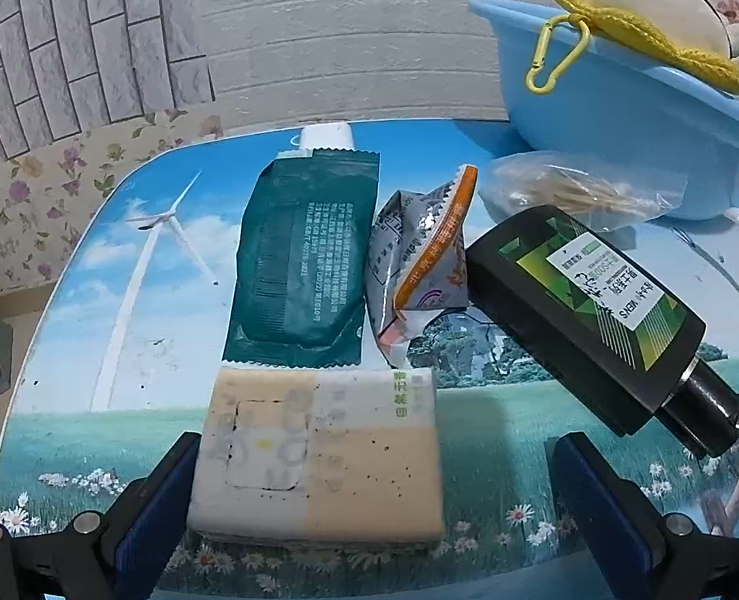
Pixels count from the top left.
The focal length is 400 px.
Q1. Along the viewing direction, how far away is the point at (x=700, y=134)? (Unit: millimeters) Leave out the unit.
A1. 130

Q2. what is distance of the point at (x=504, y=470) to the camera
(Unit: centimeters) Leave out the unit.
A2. 10.5

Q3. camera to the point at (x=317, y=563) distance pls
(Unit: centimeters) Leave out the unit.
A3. 8.9

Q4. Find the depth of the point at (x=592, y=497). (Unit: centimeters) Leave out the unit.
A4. 7.7

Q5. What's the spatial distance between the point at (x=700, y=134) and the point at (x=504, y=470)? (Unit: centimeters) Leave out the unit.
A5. 17.8

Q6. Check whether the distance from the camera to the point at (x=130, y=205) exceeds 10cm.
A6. yes

